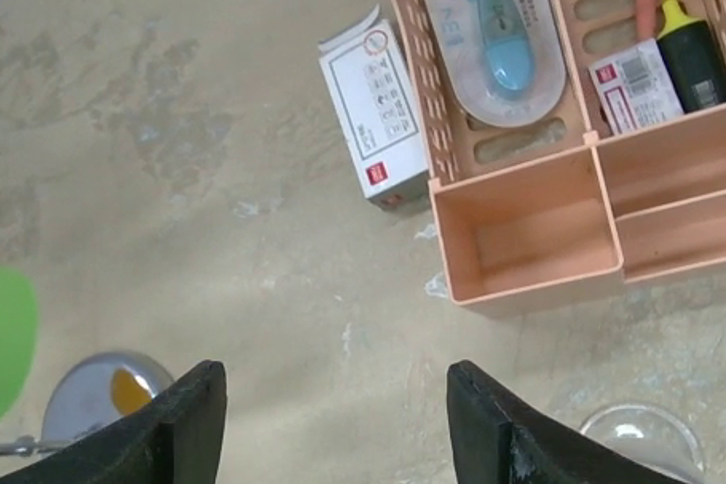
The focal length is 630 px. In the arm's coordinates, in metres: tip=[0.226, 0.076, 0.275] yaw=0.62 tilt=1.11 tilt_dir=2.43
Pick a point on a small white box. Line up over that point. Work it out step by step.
Small white box: pixel (359, 59)
Where the gripper would land: (527, 396)
Offset right in the picture ≈ -0.089 m
Offset up in the picture ≈ 0.225 m
Picture right, in the arm's axes = (cos(yaw), sin(yaw)) = (cos(0.62), sin(0.62)) = (0.814, 0.581)
Picture up, in the arm's axes = (-sin(yaw), cos(yaw)) = (-0.581, 0.814)
Move = offset right × picture right + offset up × picture up = -0.089 × (0.814, 0.581) + 0.225 × (-0.581, 0.814) = (-0.203, 0.131) m
New position = tip + move = (0.226, 0.076) + (-0.203, 0.131) = (0.023, 0.207) m
Distance to move = √((-0.203)² + 0.131²) = 0.242 m
Lined up to begin with (within 0.02 m)? 0.242 ≥ 0.02, so no
